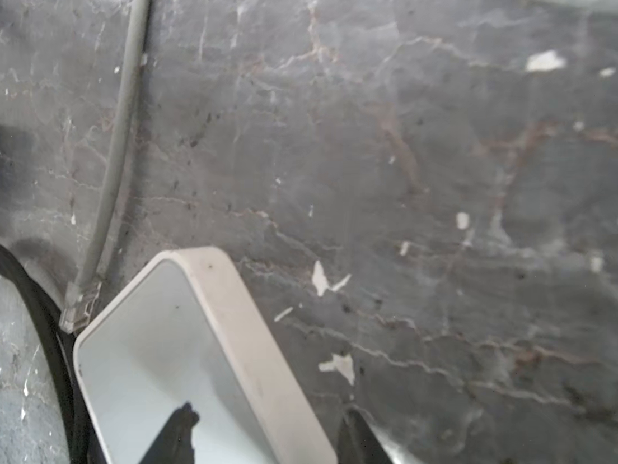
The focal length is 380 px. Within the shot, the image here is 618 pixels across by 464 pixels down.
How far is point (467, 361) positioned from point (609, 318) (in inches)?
1.21

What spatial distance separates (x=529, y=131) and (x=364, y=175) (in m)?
0.04

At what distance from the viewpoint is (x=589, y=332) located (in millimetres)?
92

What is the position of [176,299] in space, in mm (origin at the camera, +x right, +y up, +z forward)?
(-41, -19, 112)

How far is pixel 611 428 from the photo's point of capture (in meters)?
0.09

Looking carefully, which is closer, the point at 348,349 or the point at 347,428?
the point at 347,428

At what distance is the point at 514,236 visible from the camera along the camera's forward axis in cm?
9.6

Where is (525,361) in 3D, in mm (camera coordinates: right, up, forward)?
(50, -28, 97)

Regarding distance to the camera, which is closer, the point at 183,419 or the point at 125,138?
the point at 183,419

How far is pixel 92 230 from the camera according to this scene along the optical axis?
159mm

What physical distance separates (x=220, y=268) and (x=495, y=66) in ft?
0.30

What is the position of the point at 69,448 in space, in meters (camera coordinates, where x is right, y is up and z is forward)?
(-0.105, -0.088, 0.157)

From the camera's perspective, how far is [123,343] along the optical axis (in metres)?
0.12

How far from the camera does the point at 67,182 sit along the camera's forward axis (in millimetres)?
169

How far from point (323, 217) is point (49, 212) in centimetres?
14.8

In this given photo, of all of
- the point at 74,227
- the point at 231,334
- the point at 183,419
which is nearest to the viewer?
the point at 183,419

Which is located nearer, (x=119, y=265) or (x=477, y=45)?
(x=477, y=45)

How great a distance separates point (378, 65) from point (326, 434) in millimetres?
103

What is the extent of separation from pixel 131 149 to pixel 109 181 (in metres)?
0.02

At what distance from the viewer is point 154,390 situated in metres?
0.12

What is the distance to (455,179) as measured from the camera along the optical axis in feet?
0.33

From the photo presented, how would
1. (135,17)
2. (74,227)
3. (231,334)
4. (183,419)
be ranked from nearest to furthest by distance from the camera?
(183,419)
(231,334)
(135,17)
(74,227)

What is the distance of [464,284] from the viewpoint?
3.98 inches
